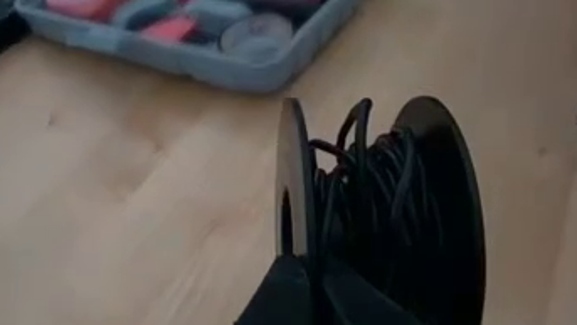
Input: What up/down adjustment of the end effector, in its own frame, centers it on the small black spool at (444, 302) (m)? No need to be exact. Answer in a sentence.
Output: In the gripper frame, the vertical correction needed to align with the small black spool at (444, 302) is 0.01 m down.
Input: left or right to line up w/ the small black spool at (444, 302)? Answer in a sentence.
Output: The small black spool at (444, 302) is positioned to the gripper's right.
